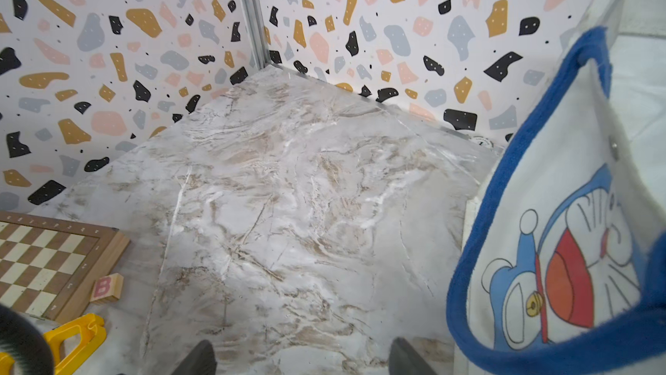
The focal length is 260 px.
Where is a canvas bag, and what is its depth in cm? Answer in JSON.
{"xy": [560, 297], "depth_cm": 16.8}
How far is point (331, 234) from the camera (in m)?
0.359
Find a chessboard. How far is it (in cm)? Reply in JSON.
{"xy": [32, 261], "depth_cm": 35.3}
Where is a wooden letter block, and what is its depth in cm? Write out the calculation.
Pixel: (106, 289)
Edges: (93, 285), (121, 292)
Apparent size = sqrt((121 - 93)^2 + (292 - 285)^2) = 29 px
Actual size: about 3.7 cm
Distance from the camera = focal length * actual size / apparent size = 260 * 3.7 / 29 = 33.2 cm
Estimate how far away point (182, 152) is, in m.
0.509
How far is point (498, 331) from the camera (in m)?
0.224
